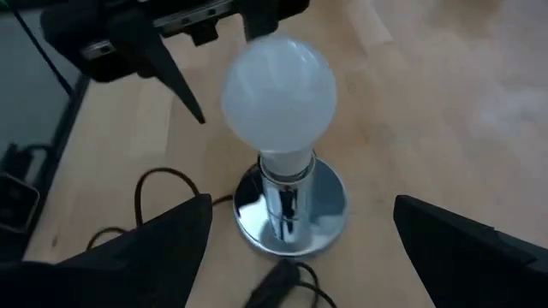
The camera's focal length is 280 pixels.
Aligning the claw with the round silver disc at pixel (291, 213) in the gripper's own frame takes 0.1 in to the right and 2.4 in down.
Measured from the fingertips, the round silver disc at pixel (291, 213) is 4.2 in away.
